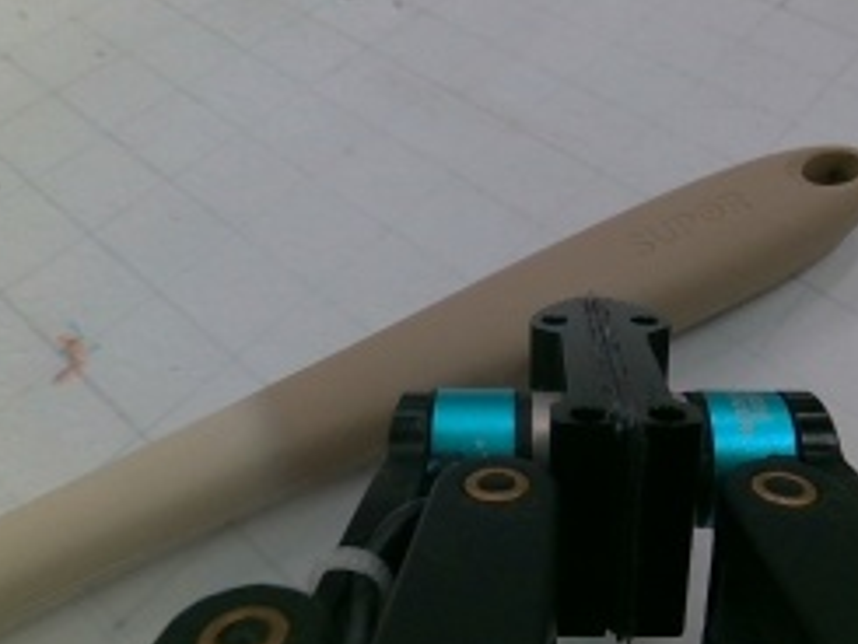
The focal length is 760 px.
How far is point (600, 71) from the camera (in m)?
0.179
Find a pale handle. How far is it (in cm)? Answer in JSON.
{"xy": [712, 243], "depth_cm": 11.4}
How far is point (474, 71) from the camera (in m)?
0.180
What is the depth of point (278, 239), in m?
0.151
